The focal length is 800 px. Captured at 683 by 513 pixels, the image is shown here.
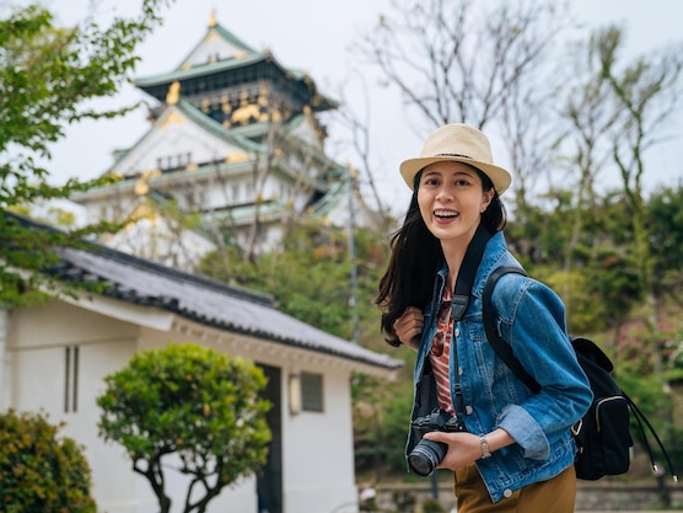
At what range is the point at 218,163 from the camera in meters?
27.7

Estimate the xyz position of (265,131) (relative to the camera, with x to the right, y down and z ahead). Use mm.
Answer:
(-3062, -5080, 32384)

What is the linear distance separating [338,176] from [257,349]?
68.6ft

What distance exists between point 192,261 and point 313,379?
36.0 ft

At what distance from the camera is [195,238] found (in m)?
29.2

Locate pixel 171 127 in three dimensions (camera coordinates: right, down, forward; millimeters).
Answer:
(-6942, -5265, 32651)

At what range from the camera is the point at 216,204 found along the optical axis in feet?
106

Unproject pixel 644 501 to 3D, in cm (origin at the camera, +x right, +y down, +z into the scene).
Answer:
(640, 517, 1678)

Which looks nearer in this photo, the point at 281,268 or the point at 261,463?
the point at 261,463

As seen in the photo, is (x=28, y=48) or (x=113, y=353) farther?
(x=28, y=48)

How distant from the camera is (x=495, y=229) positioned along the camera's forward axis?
2.24 m

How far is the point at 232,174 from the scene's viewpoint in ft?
102

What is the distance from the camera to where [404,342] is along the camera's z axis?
238 cm

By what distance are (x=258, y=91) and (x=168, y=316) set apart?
27.4 metres

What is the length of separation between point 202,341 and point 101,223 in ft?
10.8

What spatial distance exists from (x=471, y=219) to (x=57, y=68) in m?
4.76

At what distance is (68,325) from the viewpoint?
9.15m

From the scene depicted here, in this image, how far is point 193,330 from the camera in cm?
897

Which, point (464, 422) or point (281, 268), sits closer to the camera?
point (464, 422)

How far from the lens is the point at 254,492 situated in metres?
10.8

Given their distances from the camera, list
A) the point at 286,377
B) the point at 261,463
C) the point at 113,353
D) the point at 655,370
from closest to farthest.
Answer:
the point at 261,463 < the point at 113,353 < the point at 286,377 < the point at 655,370

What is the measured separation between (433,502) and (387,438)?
8385 millimetres

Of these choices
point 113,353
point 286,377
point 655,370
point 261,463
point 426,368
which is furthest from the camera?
point 655,370
